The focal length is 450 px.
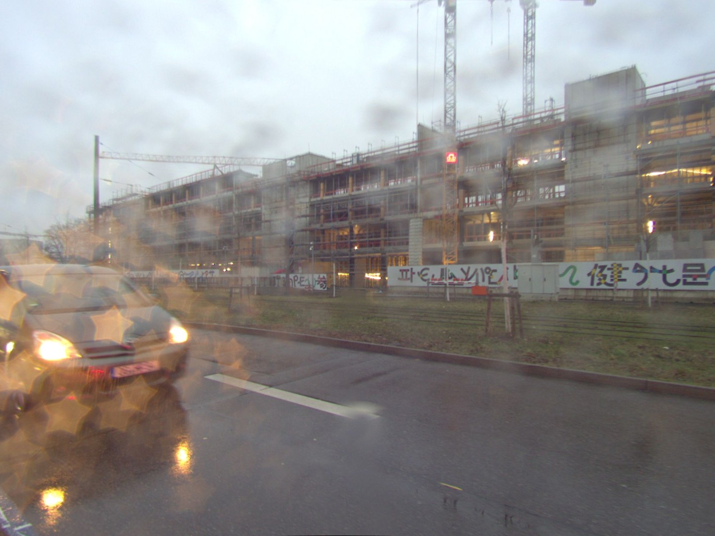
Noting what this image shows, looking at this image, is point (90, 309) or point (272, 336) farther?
point (272, 336)

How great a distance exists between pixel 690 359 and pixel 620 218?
120 feet

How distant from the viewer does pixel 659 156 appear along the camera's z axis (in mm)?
39299

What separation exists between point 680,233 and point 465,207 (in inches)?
764

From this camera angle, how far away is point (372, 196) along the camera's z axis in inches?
2230

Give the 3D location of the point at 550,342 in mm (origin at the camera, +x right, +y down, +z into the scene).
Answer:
(4342, 1629, 10221)

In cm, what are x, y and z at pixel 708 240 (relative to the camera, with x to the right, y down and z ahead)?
(2750, -212, 3616)

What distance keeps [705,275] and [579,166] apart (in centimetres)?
1568

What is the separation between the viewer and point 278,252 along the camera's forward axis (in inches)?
2735

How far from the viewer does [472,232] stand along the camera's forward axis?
57.9 meters

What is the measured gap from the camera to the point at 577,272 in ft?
116

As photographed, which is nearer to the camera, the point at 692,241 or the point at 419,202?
the point at 692,241

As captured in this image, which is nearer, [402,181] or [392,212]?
[402,181]

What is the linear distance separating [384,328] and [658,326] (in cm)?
872

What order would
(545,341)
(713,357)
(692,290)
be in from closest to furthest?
(713,357)
(545,341)
(692,290)

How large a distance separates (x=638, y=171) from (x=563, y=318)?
26946mm

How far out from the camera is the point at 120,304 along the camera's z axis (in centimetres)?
650

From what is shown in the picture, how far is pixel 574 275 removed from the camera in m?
35.6

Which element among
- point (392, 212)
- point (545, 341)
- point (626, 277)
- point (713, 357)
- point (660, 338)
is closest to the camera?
point (713, 357)

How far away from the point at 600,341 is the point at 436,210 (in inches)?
1649

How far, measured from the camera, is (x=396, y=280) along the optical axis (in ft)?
153

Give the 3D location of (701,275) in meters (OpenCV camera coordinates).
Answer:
(22.46, 0.50, 30.13)

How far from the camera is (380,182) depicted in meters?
56.7
